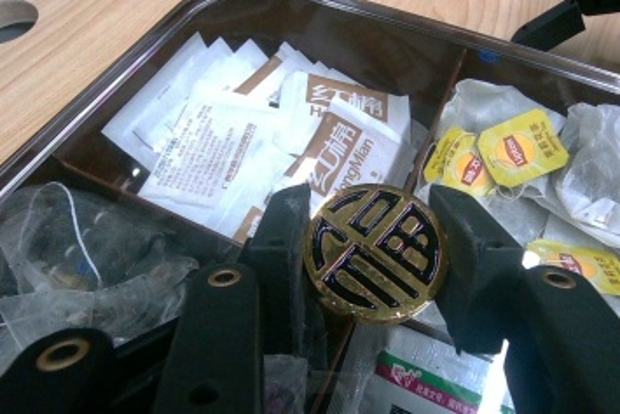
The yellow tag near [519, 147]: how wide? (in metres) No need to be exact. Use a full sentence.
The estimated width of the yellow tag near [519, 147] is 0.03m.
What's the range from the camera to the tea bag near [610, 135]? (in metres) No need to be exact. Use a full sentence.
The depth of the tea bag near [610, 135] is 0.15m.
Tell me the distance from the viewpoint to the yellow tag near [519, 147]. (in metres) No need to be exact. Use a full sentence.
The distance from the camera to the yellow tag near [519, 147] is 0.16m.
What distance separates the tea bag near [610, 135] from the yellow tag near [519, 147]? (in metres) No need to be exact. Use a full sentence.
distance from the tea bag near [610, 135] to the yellow tag near [519, 147] is roughly 0.03m
